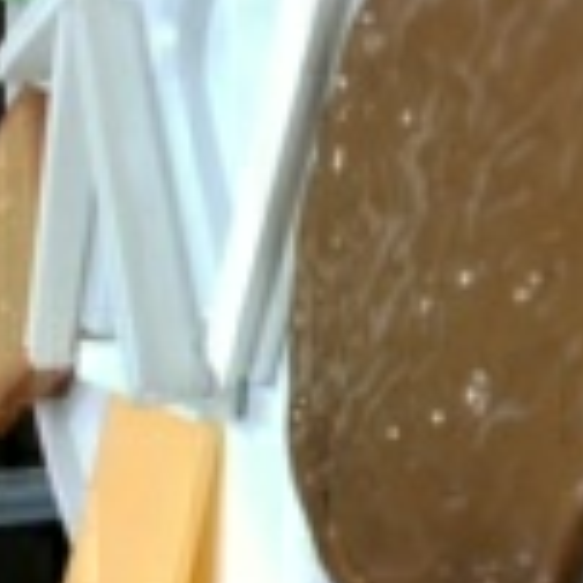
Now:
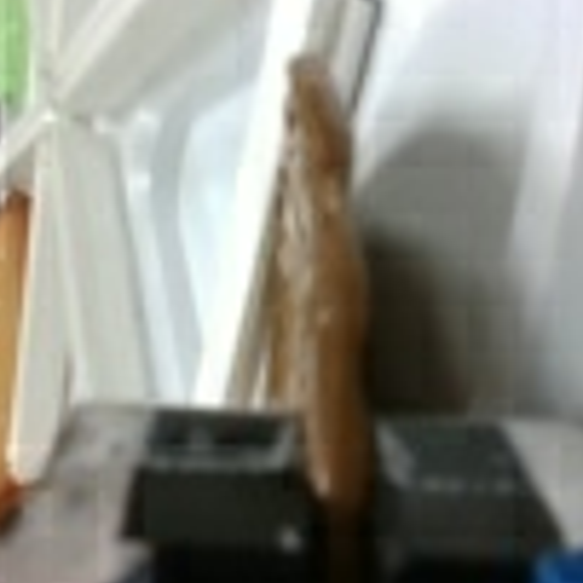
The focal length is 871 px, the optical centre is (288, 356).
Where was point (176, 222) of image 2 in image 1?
[203, 78]
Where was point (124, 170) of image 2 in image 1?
[148, 28]
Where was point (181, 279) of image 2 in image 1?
[209, 134]
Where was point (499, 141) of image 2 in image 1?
out of view
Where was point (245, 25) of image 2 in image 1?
out of view
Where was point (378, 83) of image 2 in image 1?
out of view
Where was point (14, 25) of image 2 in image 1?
out of view
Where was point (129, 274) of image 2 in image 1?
[156, 130]
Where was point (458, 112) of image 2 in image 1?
out of view
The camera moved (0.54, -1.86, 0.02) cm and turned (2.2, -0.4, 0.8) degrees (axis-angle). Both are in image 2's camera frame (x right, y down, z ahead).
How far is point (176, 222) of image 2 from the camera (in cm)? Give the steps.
Match in image 1: (203, 78)
Lens distortion: small
With the camera's turn undone = (203, 78) rotated by (-2.2, 0.4, -0.8) degrees = (206, 116)
Shift in y = 116 - 222 = -106 px
Pixels from centre = 116 - 356 = -240 px
Depth = (focal length * move down - pixels from centre * move ahead) / shift = (871 * (-1.86) - (-240) * 0.02) / (-106) = (-1620.06 - (-4.8)) / (-106) = -1615.26 / (-106) = 15.2 cm
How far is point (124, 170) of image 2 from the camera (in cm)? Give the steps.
Match in image 1: (148, 28)
Lens distortion: small
With the camera's turn undone = (148, 28) rotated by (-2.2, 0.4, -0.8) degrees = (152, 68)
Shift in y = 68 - 170 = -102 px
Pixels from centre = 68 - 356 = -288 px
Depth = (focal length * move down - pixels from centre * move ahead) / shift = (871 * (-1.86) - (-288) * 0.02) / (-102) = (-1620.06 - (-5.76)) / (-102) = -1614.3 / (-102) = 15.8 cm
